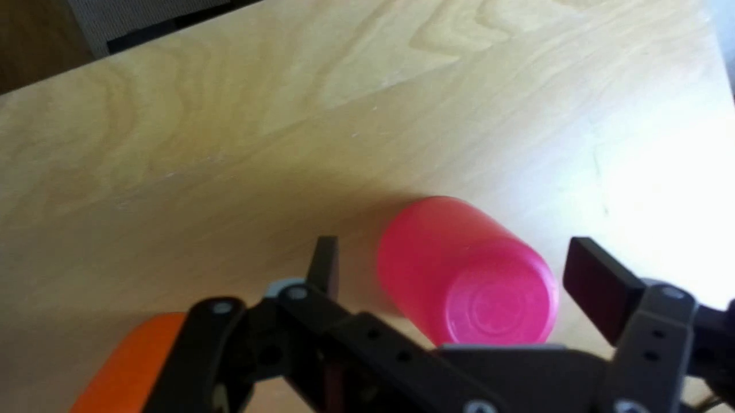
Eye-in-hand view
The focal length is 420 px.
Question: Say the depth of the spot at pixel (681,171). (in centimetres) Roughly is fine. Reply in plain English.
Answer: Around 27 cm.

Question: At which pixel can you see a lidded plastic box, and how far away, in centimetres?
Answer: I don't see the lidded plastic box anywhere in the frame.

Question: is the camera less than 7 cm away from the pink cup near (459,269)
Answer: No

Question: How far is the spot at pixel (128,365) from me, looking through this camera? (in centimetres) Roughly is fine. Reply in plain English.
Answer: Roughly 19 cm from the viewpoint.

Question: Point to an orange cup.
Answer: (132,367)

